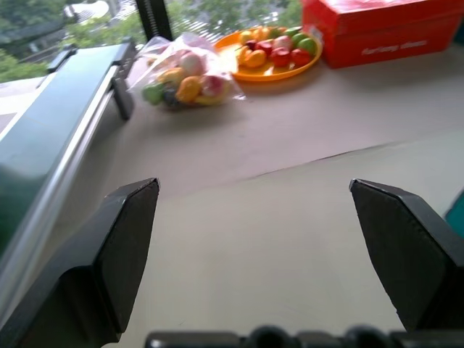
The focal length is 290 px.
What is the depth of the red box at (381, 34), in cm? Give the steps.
Real size ≈ 20.9 cm
Edges: (315, 34), (454, 34)
Apparent size = 454 − 315 = 139 px
Depth = focal length × real size / apparent size = 290 × 20.9 / 139 = 43.6 cm
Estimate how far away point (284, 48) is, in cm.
46.8
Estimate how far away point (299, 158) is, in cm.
33.3
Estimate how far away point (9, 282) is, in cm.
19.4
